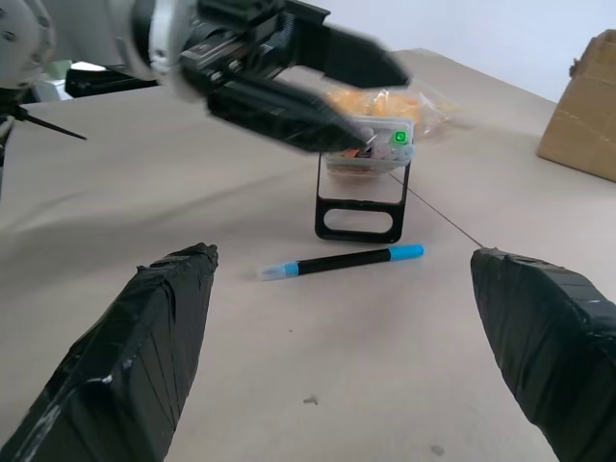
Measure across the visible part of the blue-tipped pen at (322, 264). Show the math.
True size ≈ 14.3 cm
Edge pixels: (260, 274), (424, 249)
Size in pixels = √((424 − 260)² + (274 − 249)²) = 166 px
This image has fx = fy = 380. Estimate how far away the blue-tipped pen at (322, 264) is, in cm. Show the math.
Distance = focal length × true size / size in pixels = 380 × 14.3 / 166 = 32.7 cm
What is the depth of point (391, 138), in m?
0.29
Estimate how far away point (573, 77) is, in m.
0.41
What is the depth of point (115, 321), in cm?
6.2
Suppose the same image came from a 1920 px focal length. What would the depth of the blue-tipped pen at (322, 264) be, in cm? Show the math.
Distance = focal length × true size / size in pixels = 1920 × 14.3 / 166 = 165.4 cm
